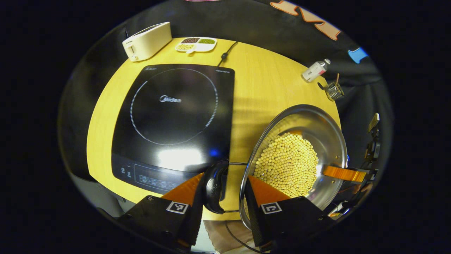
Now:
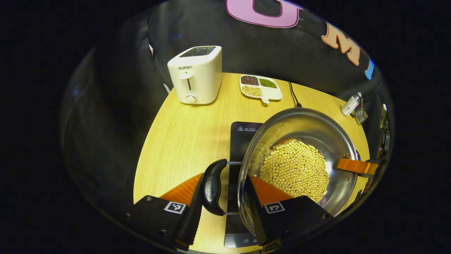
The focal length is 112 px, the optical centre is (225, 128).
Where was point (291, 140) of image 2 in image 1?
[290, 133]
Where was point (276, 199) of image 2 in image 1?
on the gripper
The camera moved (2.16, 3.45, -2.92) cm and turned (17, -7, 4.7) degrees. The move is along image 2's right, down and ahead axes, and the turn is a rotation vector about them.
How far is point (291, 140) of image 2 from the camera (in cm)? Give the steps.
In image 1: (290, 133)
Lens distortion: too large to triangulate
Depth ≈ 20.2 cm
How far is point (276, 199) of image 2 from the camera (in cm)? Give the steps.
In image 1: it moves with the camera, so can't triangulate
Depth ≈ 7.4 cm
